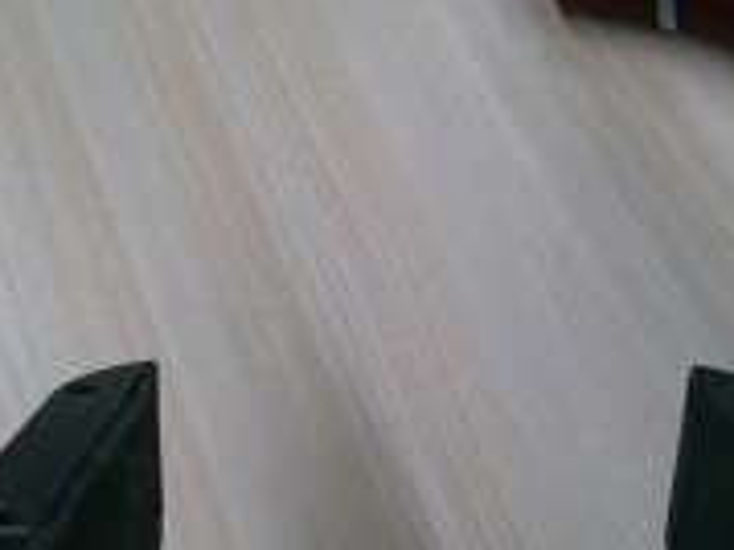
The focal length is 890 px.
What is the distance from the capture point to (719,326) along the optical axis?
0.17 m

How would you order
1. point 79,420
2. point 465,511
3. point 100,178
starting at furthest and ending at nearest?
point 100,178 → point 465,511 → point 79,420

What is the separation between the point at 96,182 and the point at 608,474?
115 millimetres

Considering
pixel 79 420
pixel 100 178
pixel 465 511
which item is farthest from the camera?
pixel 100 178

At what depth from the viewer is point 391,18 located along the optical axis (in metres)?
0.20

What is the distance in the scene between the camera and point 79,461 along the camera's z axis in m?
0.08

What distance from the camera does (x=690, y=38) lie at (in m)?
0.20

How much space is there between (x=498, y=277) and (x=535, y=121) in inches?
1.38

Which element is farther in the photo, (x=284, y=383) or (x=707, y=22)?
(x=707, y=22)

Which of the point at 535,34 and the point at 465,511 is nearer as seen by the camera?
the point at 465,511

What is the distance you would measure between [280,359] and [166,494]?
0.108 ft

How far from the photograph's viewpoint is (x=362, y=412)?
0.17m

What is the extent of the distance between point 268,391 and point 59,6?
0.10 meters

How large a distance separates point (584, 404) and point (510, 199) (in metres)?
0.04

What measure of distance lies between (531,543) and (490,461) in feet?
0.05

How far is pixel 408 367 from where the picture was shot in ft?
0.55

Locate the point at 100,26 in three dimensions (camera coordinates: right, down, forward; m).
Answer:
(-0.057, -0.052, 0.192)

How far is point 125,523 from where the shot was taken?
0.09 m

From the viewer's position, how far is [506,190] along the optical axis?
0.18m

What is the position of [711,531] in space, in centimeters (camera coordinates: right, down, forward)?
(3.6, 2.7, 9.3)

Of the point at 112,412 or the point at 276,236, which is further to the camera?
the point at 276,236

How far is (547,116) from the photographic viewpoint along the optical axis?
0.19 metres

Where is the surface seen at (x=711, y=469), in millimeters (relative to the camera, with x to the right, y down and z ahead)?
(36, 21, 93)
